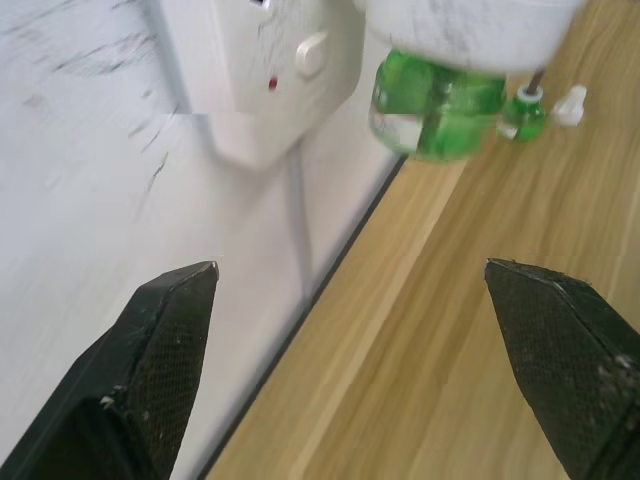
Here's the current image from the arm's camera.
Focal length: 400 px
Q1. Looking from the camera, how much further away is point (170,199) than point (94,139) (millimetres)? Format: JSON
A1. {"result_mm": 36}

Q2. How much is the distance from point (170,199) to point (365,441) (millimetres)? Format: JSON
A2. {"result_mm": 207}

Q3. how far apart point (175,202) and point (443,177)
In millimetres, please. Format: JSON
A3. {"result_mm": 285}

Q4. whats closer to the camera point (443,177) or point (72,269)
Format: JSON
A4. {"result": "point (72,269)"}

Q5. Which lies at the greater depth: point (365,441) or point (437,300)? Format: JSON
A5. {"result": "point (437,300)"}

